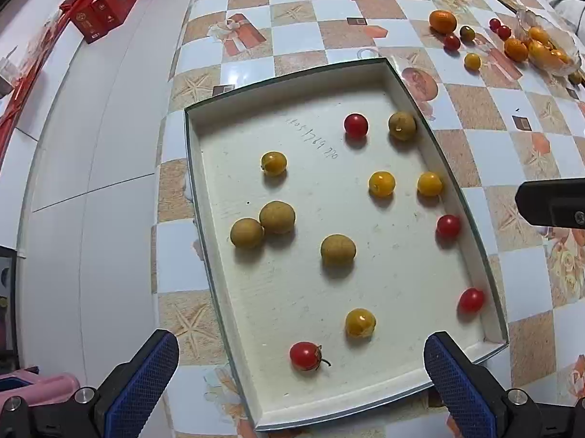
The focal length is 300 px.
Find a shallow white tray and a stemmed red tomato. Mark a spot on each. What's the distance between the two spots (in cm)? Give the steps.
Shallow white tray: at (220, 103), depth ≈ 25.6 cm
Stemmed red tomato: at (305, 356), depth ≈ 20.8 cm
Gap in the image plane ≈ 23.3 cm
Depth gap = 25.6 - 20.8 = 4.8 cm
Distance = √(gap in the image plane² + depth gap²) = √(23.3² + 4.8²) = 23.8 cm
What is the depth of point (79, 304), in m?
0.859
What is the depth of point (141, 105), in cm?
101.2
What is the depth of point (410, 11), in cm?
30.5
